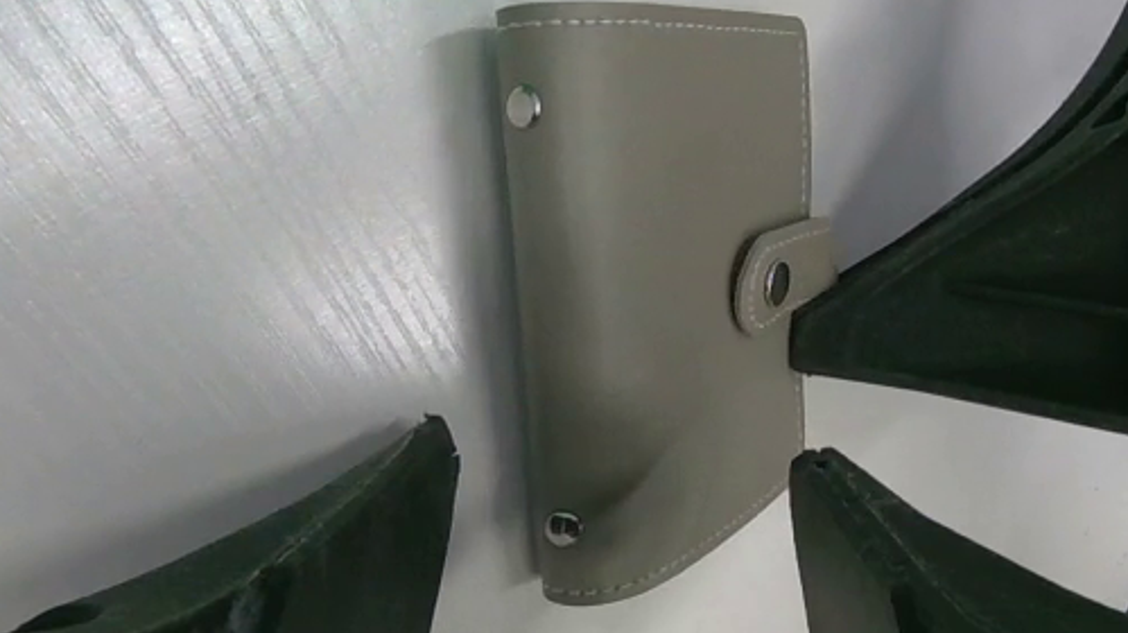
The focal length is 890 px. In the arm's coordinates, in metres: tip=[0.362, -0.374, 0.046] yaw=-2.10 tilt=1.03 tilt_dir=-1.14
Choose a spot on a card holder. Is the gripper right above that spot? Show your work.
Card holder: at (672, 249)
Spot straight below the gripper: (582, 460)
Error right in the image ≈ 0.017 m
Error up in the image ≈ 0.037 m
Image right, in the arm's axes = (cos(yaw), sin(yaw)) = (cos(-2.10), sin(-2.10)) = (-0.505, -0.863)
Image up, in the arm's axes = (-sin(yaw), cos(yaw)) = (0.863, -0.505)
Move = error right × image right + error up × image up = 0.017 × (-0.505, -0.863) + 0.037 × (0.863, -0.505) = (0.023, -0.033) m
New position = tip + move = (0.362, -0.374) + (0.023, -0.033) = (0.385, -0.407) m
Distance to move = √(0.023² + (-0.033)²) = 0.040 m
Lined up (within 0.02 m)? 0.040 ≥ 0.02, so no
